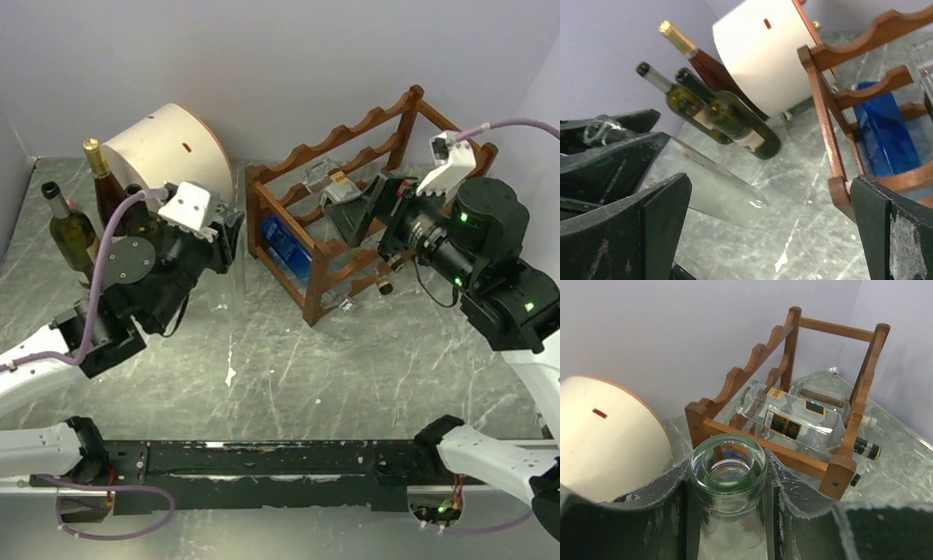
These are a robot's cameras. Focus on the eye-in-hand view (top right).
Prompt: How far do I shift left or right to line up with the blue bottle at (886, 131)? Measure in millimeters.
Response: right 184 mm

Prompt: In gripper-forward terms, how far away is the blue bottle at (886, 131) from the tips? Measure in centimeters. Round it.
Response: approx. 24 cm

